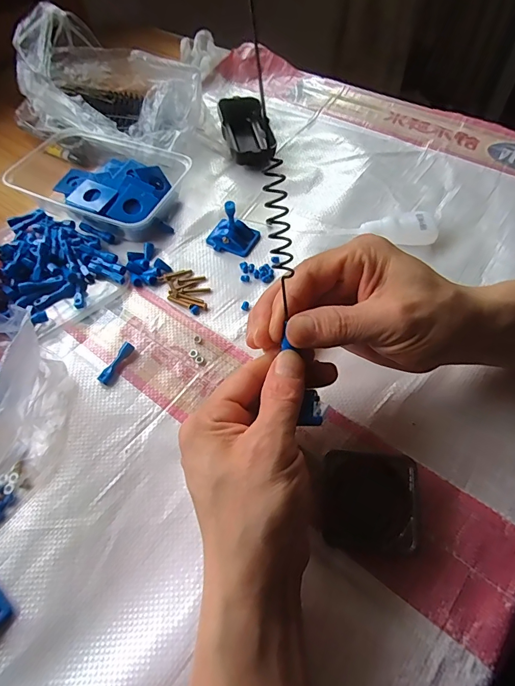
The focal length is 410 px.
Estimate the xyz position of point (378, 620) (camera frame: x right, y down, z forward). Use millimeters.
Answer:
(67, 154, 230)

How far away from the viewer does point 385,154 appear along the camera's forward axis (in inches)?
17.82

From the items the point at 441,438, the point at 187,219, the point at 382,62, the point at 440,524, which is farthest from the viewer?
the point at 382,62

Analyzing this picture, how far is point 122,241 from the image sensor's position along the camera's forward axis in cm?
40.2

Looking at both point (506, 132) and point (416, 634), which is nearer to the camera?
point (416, 634)

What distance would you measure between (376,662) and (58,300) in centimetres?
34.9

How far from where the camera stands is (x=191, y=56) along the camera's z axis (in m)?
0.573

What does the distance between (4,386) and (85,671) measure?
17.0cm

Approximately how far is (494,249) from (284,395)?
279 millimetres

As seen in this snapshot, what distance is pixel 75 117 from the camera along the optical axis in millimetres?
455

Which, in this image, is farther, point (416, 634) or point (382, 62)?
point (382, 62)

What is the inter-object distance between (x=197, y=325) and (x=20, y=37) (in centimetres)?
43.6

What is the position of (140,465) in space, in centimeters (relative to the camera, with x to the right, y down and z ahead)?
(-8.2, 8.5, 28.3)

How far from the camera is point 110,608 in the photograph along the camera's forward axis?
0.786ft

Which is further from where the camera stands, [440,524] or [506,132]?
[506,132]

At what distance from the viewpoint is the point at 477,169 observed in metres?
0.432

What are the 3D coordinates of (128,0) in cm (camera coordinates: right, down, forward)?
(-22.5, -59.7, 69.5)

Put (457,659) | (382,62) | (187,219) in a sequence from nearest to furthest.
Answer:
(457,659), (187,219), (382,62)

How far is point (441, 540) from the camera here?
244 millimetres

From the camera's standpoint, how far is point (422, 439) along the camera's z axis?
0.922 feet

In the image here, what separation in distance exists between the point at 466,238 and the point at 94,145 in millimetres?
403

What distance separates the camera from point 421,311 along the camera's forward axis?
0.714ft

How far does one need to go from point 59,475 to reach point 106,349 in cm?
10.5
